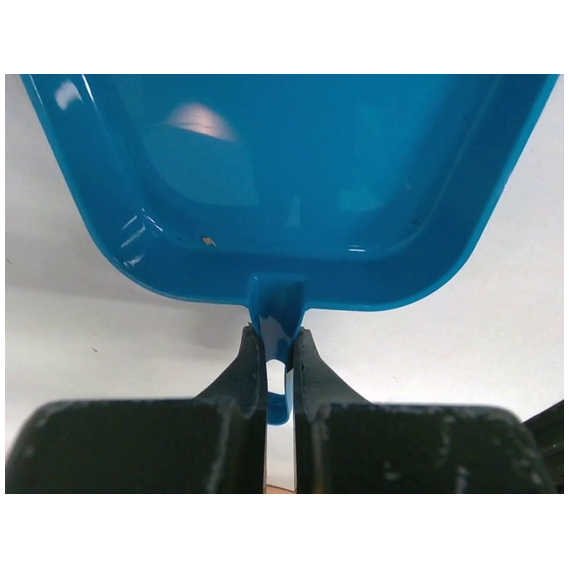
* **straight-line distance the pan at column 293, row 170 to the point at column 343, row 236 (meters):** 0.030
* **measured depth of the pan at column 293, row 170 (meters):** 0.115
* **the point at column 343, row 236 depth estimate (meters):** 0.126
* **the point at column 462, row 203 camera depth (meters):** 0.104
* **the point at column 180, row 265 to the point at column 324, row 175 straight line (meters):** 0.060
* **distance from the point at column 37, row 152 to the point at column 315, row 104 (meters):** 0.090
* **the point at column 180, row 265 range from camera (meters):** 0.125
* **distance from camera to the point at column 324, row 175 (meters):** 0.116
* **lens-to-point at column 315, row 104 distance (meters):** 0.102
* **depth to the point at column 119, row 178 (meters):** 0.114
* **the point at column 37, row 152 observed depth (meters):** 0.109
